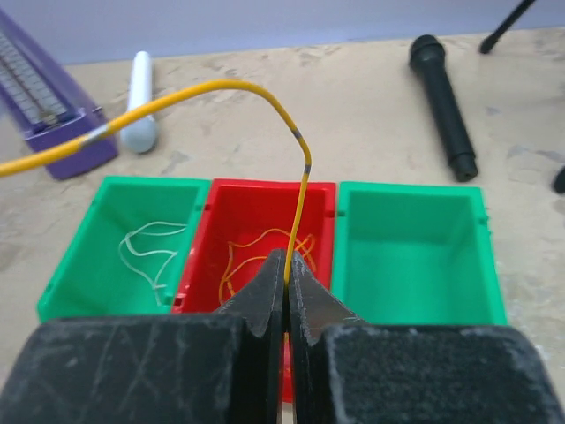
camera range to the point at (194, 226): 0.307 m.
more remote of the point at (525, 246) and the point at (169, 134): The point at (169, 134).
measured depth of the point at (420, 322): 0.033 m.
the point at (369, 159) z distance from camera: 0.425 m.
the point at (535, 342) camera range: 0.292 m.
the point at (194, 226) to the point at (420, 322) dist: 0.290 m.
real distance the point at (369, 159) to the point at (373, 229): 0.116 m.
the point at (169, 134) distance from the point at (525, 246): 0.462 m.
